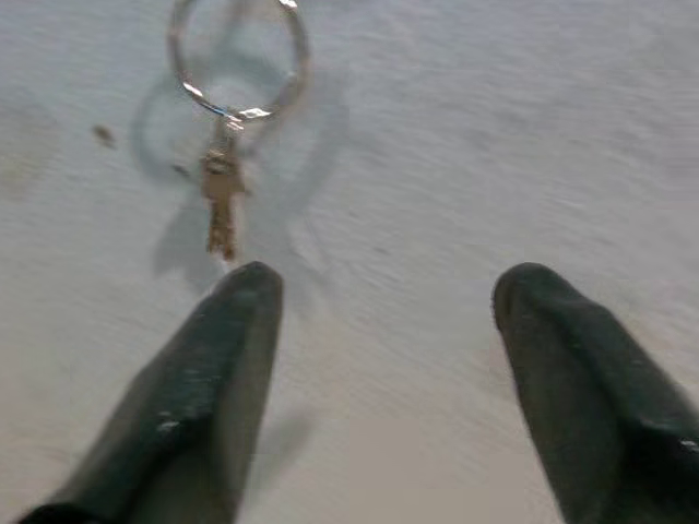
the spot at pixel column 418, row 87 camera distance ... 5.1 in
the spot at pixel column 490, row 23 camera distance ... 4.7 in
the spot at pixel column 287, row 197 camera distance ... 6.0 in
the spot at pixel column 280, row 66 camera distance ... 5.4 in
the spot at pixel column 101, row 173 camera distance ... 6.7 in
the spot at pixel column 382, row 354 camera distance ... 6.5 in
